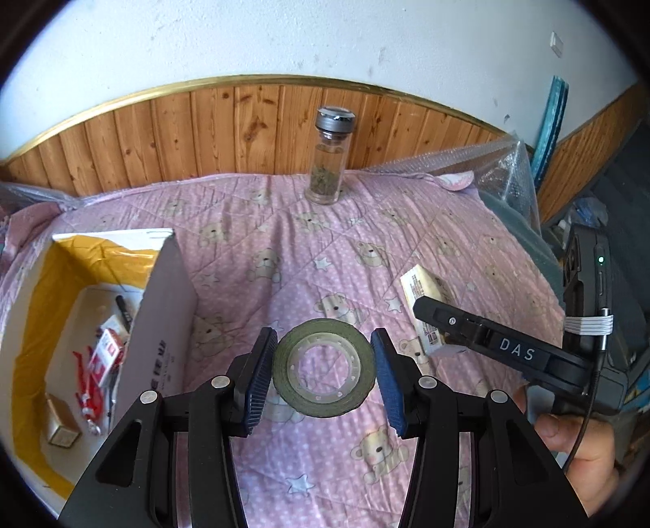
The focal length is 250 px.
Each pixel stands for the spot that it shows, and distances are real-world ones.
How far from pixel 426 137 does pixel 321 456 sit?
2.352ft

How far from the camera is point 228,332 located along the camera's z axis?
28.5 cm

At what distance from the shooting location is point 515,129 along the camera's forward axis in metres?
0.576

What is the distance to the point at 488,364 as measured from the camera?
29.3 cm

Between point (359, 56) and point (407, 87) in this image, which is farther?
point (407, 87)

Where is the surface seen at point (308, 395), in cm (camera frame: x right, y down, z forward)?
(-0.6, 5.7, 10.3)

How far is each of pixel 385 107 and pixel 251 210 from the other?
1.288 feet

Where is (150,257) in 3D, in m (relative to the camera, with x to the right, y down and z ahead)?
(-0.197, -0.013, 0.240)

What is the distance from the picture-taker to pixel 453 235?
489mm

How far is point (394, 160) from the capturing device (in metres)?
0.609

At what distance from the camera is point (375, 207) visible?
1.655ft

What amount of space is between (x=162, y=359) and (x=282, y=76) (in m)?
0.517

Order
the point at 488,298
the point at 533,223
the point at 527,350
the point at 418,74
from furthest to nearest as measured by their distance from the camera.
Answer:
1. the point at 533,223
2. the point at 418,74
3. the point at 488,298
4. the point at 527,350

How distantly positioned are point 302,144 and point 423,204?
31.7 cm

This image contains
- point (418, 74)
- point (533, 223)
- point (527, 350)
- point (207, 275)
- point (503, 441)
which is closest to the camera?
point (503, 441)

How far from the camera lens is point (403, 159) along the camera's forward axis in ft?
1.990

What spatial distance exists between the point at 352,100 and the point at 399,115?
0.129 meters

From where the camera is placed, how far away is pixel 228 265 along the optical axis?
353mm

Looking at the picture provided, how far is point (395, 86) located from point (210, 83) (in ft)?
1.332

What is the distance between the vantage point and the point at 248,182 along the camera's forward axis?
502 millimetres

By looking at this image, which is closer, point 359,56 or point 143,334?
point 143,334

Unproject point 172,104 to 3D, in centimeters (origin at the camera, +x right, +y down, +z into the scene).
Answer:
(-30.3, -33.4, 35.7)

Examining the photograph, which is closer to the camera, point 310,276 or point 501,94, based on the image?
point 310,276
